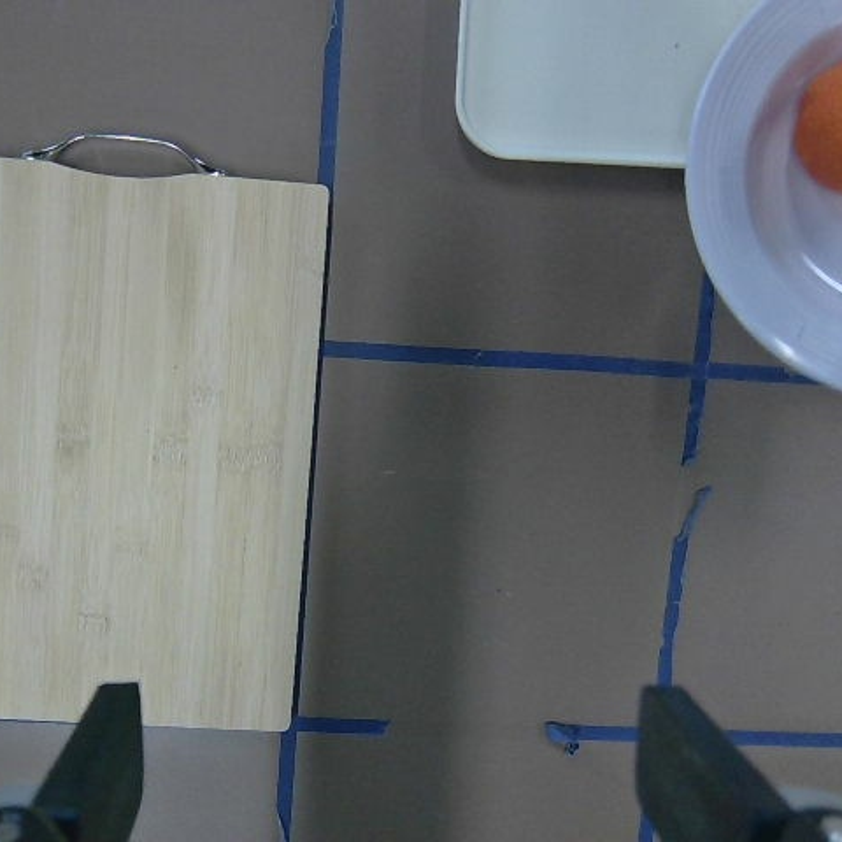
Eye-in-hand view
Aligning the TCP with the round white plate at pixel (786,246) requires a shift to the right.
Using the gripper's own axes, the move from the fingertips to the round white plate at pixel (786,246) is 24 cm to the right, 12 cm up and 30 cm forward.
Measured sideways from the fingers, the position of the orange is 25 cm to the right.
